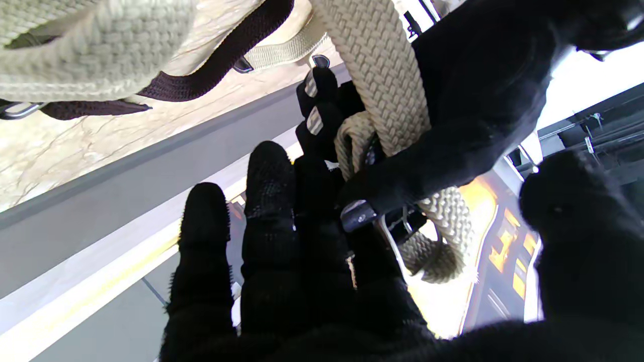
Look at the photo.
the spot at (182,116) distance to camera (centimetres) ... 41
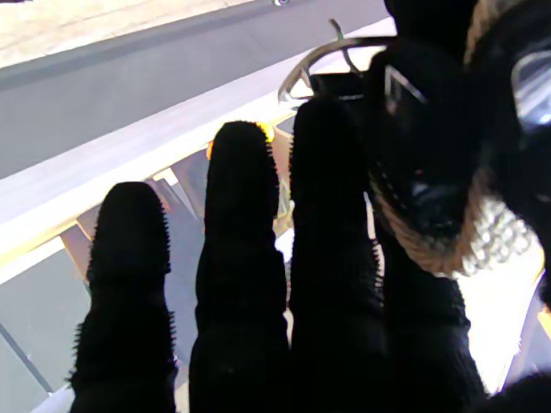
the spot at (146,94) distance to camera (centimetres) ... 45
